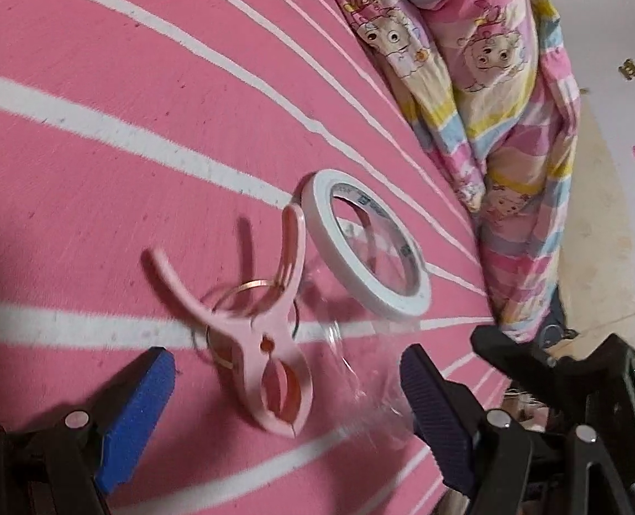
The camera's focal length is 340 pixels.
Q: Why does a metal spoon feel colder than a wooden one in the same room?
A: Metal conducts heat away from your hand faster than wood does.
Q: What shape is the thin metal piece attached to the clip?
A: It is a round ring.
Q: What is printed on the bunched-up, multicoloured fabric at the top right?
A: Cartoon character faces and colourful stripes
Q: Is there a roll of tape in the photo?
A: Yes, there is.
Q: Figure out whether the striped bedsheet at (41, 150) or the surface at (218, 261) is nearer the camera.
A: The striped bedsheet at (41, 150)
